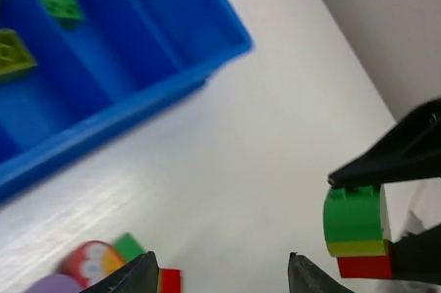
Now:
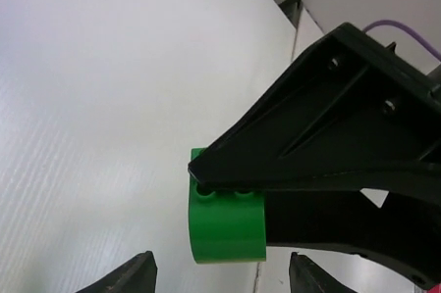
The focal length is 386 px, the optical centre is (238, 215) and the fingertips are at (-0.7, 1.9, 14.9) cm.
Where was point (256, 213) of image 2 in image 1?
[372, 203]
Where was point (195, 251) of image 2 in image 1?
[327, 235]
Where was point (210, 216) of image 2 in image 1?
[338, 206]
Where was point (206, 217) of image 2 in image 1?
[336, 207]
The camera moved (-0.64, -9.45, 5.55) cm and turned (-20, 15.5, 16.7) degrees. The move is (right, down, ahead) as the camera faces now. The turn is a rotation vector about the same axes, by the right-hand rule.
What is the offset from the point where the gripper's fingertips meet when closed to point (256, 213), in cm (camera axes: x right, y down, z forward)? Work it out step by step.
Match in image 1: (372, 203)
Lens distortion: small
Without the rotation = (372, 203) rotated by (20, -15.5, -16.7) degrees = (240, 41)
Shift in y = 41 - 213 = -172 px
Pixels from centre = 41 - 215 = -174 px
Depth = (focal length × move down - pixels from centre × move ahead) / shift = (386 × (-9.45) - (-174) × 5.55) / (-172) = (-3647.7 - (-965.7)) / (-172) = -2682 / (-172) = 15.6 cm
Right of the camera = (x - centre x) × depth / focal length = (256 - 238) × 15.6 / 386 = 0.7 cm
Down from the camera = (y - centre y) × depth / focal length = (213 - 215) × 15.6 / 386 = -0.1 cm
Offset = (right, down, depth) - fingertips = (0.7, -0.1, 15.6) - (-0.7, 1.9, 14.9) = (1.4, -2.0, 0.7) cm
Is that point where the fingertips would close? no
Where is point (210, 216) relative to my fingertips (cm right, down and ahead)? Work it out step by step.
Match in image 1: (338, 206)
Lens distortion: small
Without the rotation = (338, 206) rotated by (20, -15.5, -16.7) degrees = (208, 53)
Shift in y = 53 - 216 = -163 px
Pixels from centre = 53 - 215 = -162 px
Depth = (focal length × move down - pixels from centre × move ahead) / shift = (386 × (-9.45) - (-162) × 5.55) / (-163) = (-3647.7 - (-899.1)) / (-163) = -2748.6 / (-163) = 16.9 cm
Right of the camera = (x - centre x) × depth / focal length = (210 - 238) × 16.9 / 386 = -1.2 cm
Down from the camera = (y - centre y) × depth / focal length = (216 - 215) × 16.9 / 386 = 0.0 cm
Offset = (right, down, depth) - fingertips = (-1.2, 0.0, 16.9) - (-0.7, 1.9, 14.9) = (-0.5, -1.9, 2.0) cm
Is that point where the fingertips would close? no
